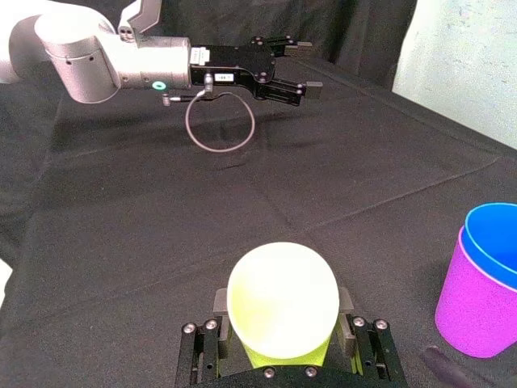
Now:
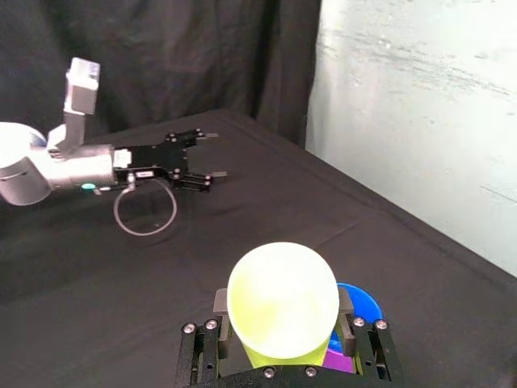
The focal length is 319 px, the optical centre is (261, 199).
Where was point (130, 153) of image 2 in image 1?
[209, 52]
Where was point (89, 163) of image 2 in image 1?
[163, 56]
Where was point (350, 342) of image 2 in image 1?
on the gripper
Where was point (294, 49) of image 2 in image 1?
out of view
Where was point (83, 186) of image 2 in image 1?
[154, 84]
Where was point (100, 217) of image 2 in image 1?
[165, 138]
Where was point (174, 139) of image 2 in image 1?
[260, 42]
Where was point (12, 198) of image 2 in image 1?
[76, 90]
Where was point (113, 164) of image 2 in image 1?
[189, 61]
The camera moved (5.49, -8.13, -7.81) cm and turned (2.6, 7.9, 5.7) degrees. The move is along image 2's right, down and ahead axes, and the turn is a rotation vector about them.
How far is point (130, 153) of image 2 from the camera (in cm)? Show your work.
Match in image 1: (209, 52)
Lens distortion: small
With the camera's turn undone = (209, 52) rotated by (-2.6, -7.9, -5.7) degrees = (150, 72)
Shift in y = 72 - 153 = -81 px
Pixels from centre = 72 - 199 = -127 px
Depth = (focal length * move down - pixels from centre * move ahead) / shift = (319 * (-8.13) - (-127) * (-7.81)) / (-81) = (-2593.47 - 991.87) / (-81) = -3585.34 / (-81) = 44.3 cm
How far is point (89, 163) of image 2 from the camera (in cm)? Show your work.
Match in image 1: (163, 56)
Lens distortion: small
With the camera's turn undone = (163, 56) rotated by (-2.6, -7.9, -5.7) degrees = (101, 78)
Shift in y = 78 - 163 = -85 px
Pixels from centre = 78 - 199 = -121 px
Depth = (focal length * move down - pixels from centre * move ahead) / shift = (319 * (-8.13) - (-121) * (-7.81)) / (-85) = (-2593.47 - 945.01) / (-85) = -3538.48 / (-85) = 41.6 cm
